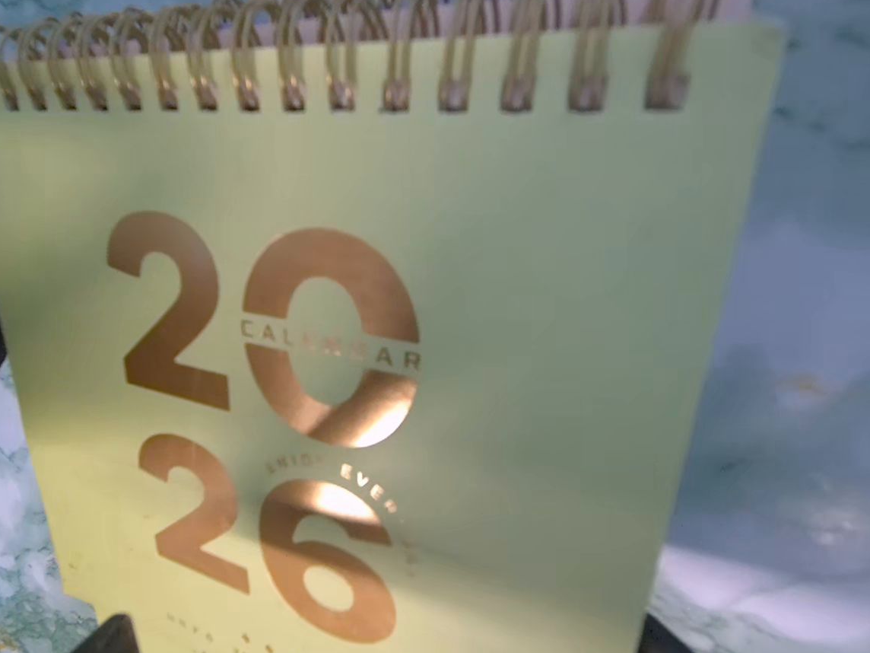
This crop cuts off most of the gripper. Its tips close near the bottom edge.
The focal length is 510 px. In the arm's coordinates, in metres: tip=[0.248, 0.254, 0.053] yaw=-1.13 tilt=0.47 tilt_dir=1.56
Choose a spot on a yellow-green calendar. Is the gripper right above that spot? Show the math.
Yellow-green calendar: at (360, 230)
Spot straight below the gripper: (384, 613)
Error right in the picture ≈ -0.003 m
Error up in the picture ≈ 0.070 m
Picture right, in the arm's axes = (cos(yaw), sin(yaw)) = (cos(-1.13), sin(-1.13)) = (0.427, -0.904)
Picture up, in the arm's axes = (-sin(yaw), cos(yaw)) = (0.904, 0.427)
Move = error right * picture right + error up * picture up = -0.003 * (0.427, -0.904) + 0.070 * (0.904, 0.427) = (0.062, 0.033) m
New position = tip + move = (0.248, 0.254) + (0.062, 0.033) = (0.310, 0.287) m
Distance to move = sqrt(0.062^2 + 0.033^2) = 0.070 m
Lined up (within 0.02 m)? 0.070 >= 0.02, so no
